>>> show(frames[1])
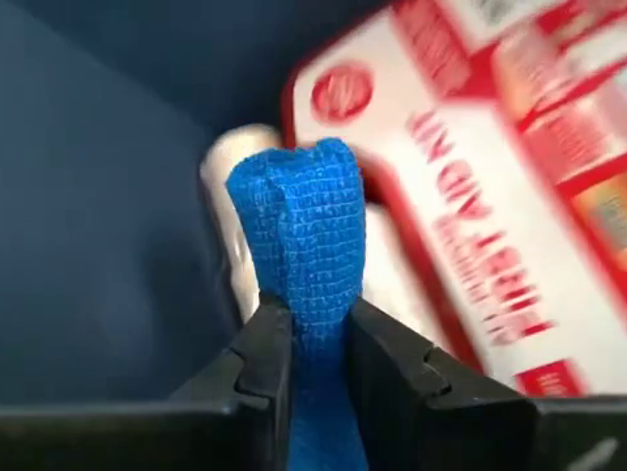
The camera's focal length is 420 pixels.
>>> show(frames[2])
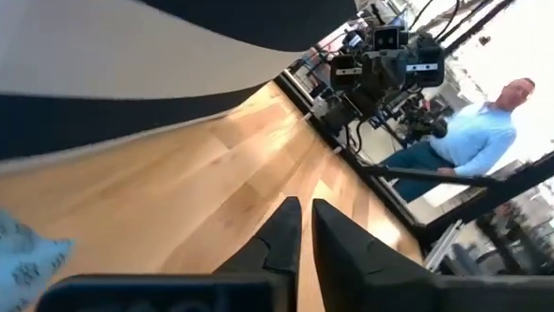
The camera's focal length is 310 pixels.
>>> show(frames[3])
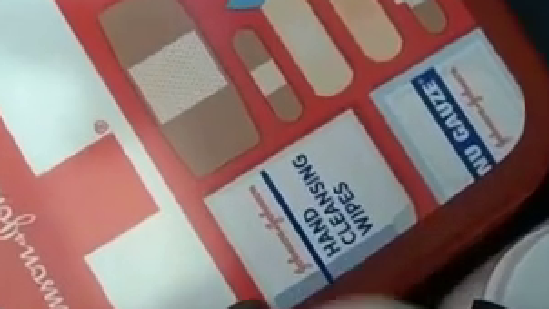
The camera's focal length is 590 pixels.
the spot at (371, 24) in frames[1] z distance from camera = 20.8 centimeters
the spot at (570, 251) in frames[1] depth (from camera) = 15.8 centimeters
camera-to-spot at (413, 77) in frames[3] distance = 11.9 centimeters
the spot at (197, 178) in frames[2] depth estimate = 32.1 centimeters
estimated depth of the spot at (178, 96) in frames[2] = 23.4 centimeters
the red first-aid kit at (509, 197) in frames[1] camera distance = 16.9 centimeters
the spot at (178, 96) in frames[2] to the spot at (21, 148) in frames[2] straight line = 10.1 centimeters
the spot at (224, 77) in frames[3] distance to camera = 12.1 centimeters
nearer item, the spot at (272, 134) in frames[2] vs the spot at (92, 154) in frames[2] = the spot at (92, 154) in frames[2]
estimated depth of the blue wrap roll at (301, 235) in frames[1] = 9.5 centimeters
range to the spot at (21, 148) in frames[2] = 17.7 centimeters
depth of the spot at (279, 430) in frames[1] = 6.9 centimeters
